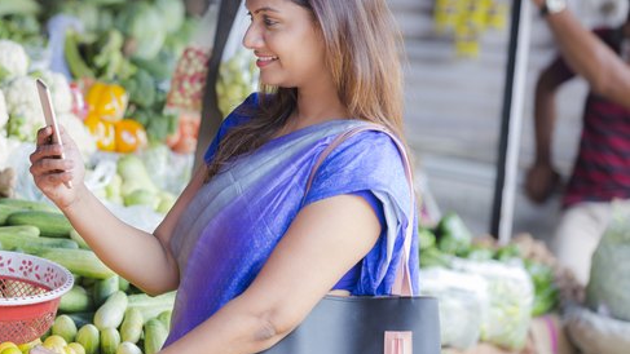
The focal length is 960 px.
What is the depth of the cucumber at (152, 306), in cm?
323.6
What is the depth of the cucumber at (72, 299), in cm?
315.4
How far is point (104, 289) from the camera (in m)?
3.209
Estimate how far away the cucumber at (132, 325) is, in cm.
305.7
